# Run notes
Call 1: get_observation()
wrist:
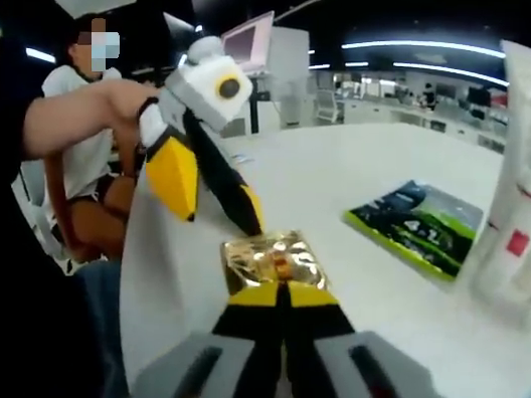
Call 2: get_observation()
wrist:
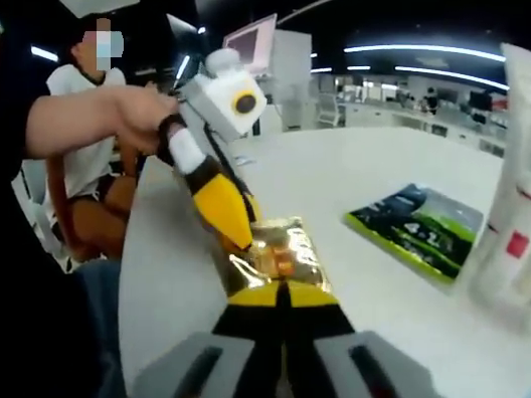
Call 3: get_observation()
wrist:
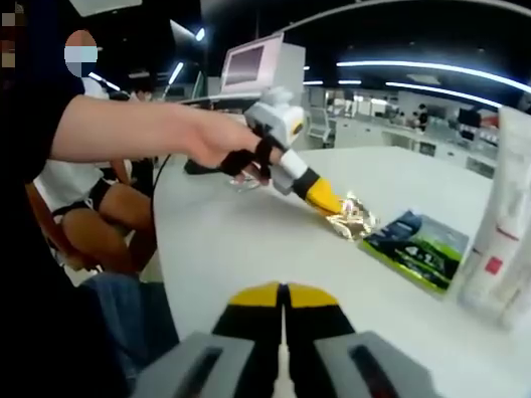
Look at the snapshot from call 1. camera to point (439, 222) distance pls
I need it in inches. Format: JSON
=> {"result_in": 6.2}
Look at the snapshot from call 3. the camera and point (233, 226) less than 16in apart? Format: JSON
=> {"result": true}
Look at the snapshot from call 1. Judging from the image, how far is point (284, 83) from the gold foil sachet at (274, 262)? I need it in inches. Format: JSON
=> {"result_in": 174.4}
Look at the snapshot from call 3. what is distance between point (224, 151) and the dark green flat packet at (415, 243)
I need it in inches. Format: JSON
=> {"result_in": 10.8}
